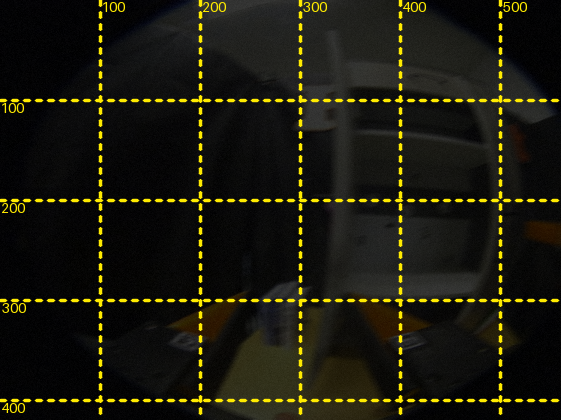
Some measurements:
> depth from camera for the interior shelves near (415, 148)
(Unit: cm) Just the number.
42.2
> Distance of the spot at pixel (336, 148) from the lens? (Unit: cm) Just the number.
17.2
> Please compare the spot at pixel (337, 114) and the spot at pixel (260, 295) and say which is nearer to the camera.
spot at pixel (337, 114)
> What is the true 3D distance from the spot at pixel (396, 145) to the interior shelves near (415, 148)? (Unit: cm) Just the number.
6.1
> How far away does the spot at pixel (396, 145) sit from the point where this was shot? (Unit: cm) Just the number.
43.9
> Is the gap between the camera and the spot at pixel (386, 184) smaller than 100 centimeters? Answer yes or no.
yes
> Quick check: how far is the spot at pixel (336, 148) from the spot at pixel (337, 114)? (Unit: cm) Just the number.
4.6
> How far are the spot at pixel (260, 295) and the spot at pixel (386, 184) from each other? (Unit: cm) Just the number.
87.2
